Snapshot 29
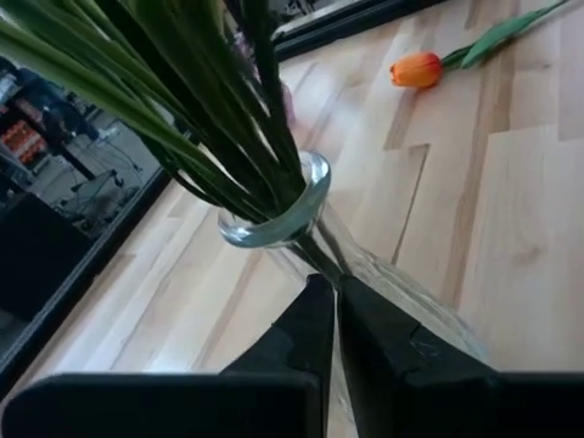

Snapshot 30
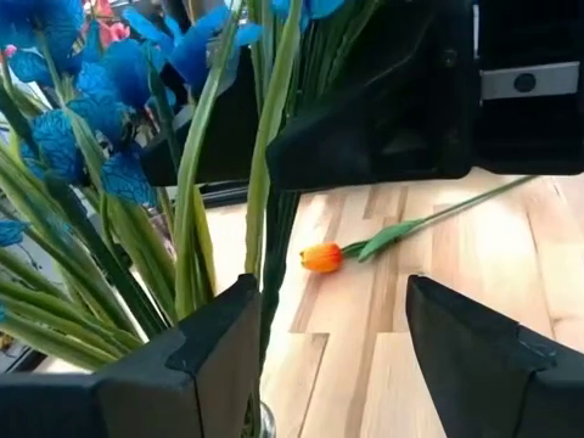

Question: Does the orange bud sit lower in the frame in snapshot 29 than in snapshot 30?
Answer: no

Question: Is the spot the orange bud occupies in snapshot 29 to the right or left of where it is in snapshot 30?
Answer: right

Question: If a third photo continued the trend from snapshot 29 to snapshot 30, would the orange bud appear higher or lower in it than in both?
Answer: lower

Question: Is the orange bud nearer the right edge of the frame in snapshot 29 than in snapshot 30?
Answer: yes

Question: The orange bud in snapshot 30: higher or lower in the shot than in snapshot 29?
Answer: lower

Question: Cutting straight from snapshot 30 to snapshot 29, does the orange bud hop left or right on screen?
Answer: right

